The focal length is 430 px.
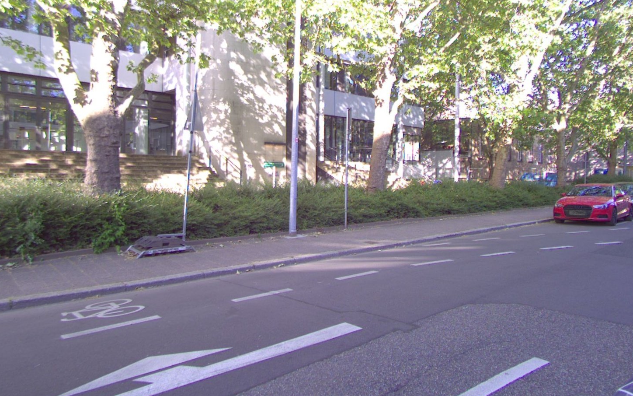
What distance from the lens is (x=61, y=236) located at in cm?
718

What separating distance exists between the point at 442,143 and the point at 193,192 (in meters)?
34.9

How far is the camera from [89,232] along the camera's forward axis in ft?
24.8

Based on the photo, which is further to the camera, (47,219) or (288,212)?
(288,212)

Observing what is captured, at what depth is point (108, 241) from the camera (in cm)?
767

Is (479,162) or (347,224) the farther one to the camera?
(479,162)

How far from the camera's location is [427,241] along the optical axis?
11137mm

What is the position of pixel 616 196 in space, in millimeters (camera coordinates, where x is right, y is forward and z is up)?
(10206, 15688, 65)

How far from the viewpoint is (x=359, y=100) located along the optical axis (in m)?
31.9

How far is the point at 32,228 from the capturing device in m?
6.65

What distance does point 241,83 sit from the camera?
1899 cm

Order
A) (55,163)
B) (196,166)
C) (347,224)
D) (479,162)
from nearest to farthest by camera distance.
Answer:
1. (347,224)
2. (55,163)
3. (196,166)
4. (479,162)

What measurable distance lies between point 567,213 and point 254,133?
12.6 meters

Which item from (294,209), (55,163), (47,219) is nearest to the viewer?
(47,219)

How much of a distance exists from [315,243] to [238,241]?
5.53 ft

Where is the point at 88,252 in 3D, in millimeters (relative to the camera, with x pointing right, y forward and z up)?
(-4025, 7417, -930)

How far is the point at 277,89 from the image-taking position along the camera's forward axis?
20389 millimetres

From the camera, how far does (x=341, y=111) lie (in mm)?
30597

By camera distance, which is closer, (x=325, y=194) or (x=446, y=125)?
(x=325, y=194)

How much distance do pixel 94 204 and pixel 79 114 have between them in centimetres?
178

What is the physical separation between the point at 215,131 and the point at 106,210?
37.3 ft

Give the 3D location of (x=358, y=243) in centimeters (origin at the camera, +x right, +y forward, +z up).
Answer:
(94, 1003, -98)

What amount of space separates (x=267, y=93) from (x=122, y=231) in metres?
13.5
